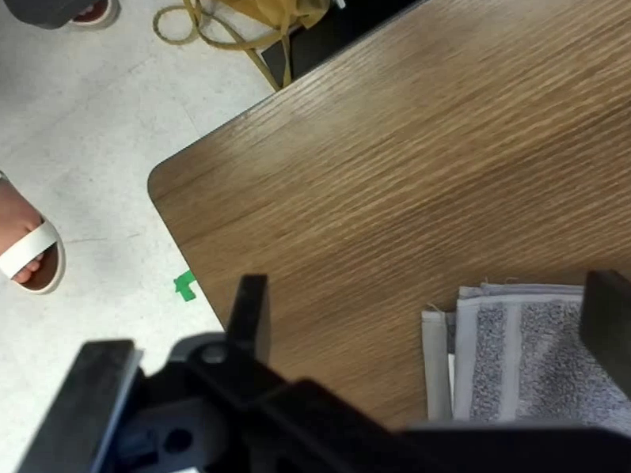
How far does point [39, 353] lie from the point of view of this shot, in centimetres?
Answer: 126.4 cm.
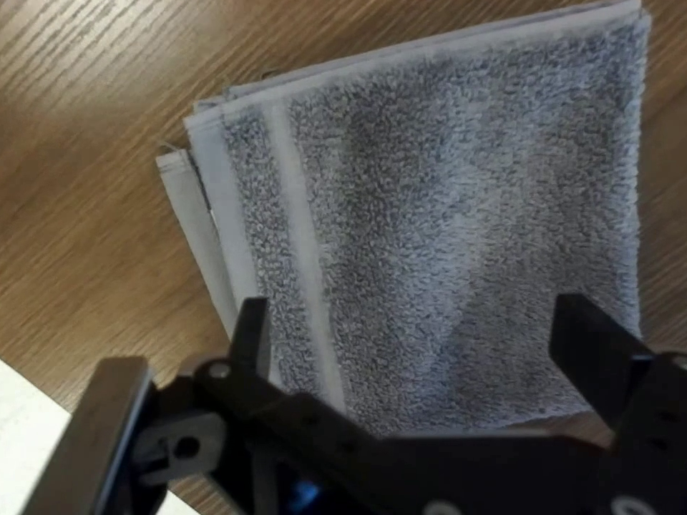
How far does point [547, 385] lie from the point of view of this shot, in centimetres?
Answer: 26.2 cm.
